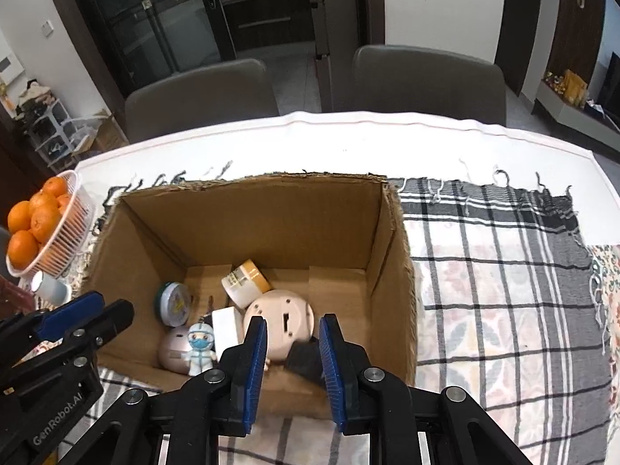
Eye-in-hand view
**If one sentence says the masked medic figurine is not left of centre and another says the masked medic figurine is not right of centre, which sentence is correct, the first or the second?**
the second

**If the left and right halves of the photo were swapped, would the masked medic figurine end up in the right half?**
yes

